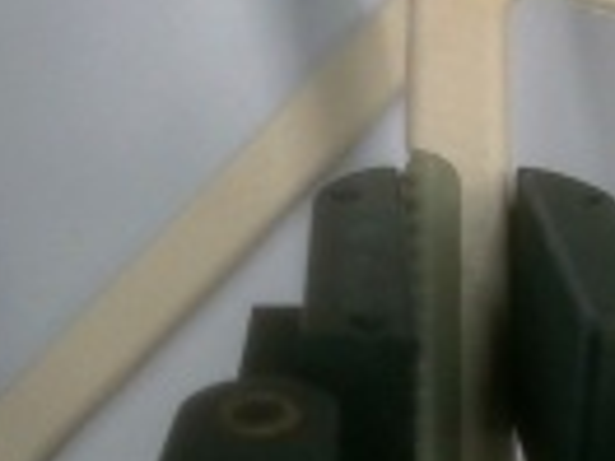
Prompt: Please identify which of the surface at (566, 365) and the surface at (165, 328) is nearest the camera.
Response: the surface at (566, 365)

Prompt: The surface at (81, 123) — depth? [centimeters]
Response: 16.6 centimeters

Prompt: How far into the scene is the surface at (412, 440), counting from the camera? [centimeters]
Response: 7.4 centimeters

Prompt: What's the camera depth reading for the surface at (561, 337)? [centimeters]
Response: 7.7 centimeters

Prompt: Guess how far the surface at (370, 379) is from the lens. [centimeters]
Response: 7.3 centimeters

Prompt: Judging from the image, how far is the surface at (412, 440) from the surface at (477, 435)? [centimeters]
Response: 1.5 centimeters

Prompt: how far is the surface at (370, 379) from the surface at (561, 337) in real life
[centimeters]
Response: 1.6 centimeters

